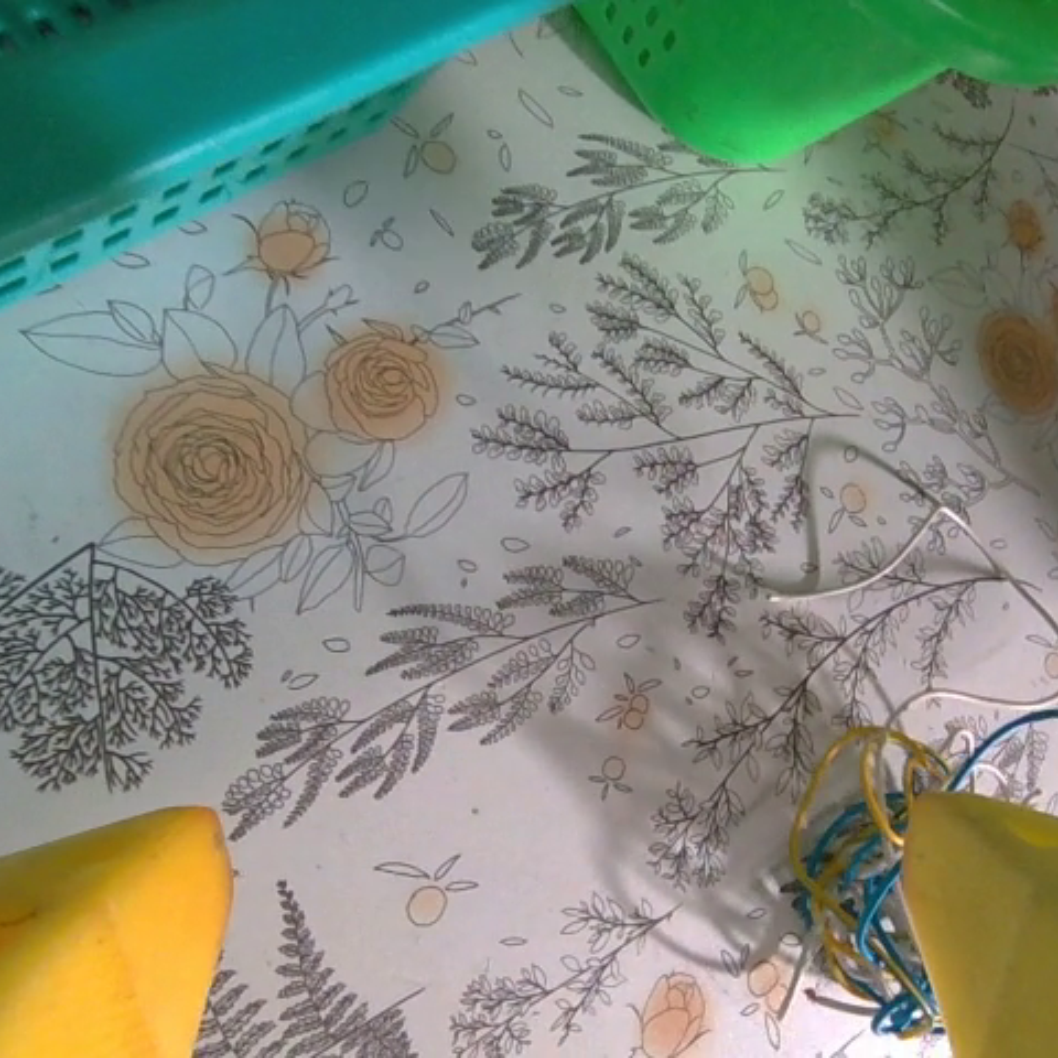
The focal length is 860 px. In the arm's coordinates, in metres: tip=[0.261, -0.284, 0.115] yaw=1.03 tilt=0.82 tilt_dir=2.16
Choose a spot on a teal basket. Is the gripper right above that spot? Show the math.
Teal basket: pixel (100, 155)
Where the gripper would land: (374, 809)
Offset right in the image ≈ -0.052 m
Offset up in the image ≈ 0.065 m
Image right, in the arm's axes = (cos(yaw), sin(yaw)) = (cos(1.03), sin(1.03)) = (0.515, 0.857)
Image up, in the arm's axes = (-sin(yaw), cos(yaw)) = (-0.857, 0.515)
Move = offset right × image right + offset up × image up = -0.052 × (0.515, 0.857) + 0.065 × (-0.857, 0.515) = (-0.082, -0.011) m
New position = tip + move = (0.261, -0.284) + (-0.082, -0.011) = (0.179, -0.295) m
Distance to move = √((-0.082)² + (-0.011)²) = 0.083 m
Lined up (within 0.02 m)? 0.083 ≥ 0.02, so no
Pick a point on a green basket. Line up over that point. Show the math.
Green basket: pixel (832, 69)
Where the gripper would land: (374, 809)
Offset right in the image ≈ 0.085 m
Offset up in the image ≈ 0.163 m
Image right, in the arm's axes = (cos(yaw), sin(yaw)) = (cos(1.03), sin(1.03)) = (0.515, 0.857)
Image up, in the arm's axes = (-sin(yaw), cos(yaw)) = (-0.857, 0.515)
Move = offset right × image right + offset up × image up = 0.085 × (0.515, 0.857) + 0.163 × (-0.857, 0.515) = (-0.096, 0.157) m
New position = tip + move = (0.261, -0.284) + (-0.096, 0.157) = (0.165, -0.127) m
Distance to move = √((-0.096)² + 0.157²) = 0.184 m
Lined up before moving (within 0.02 m)? 0.184 ≥ 0.02, so no
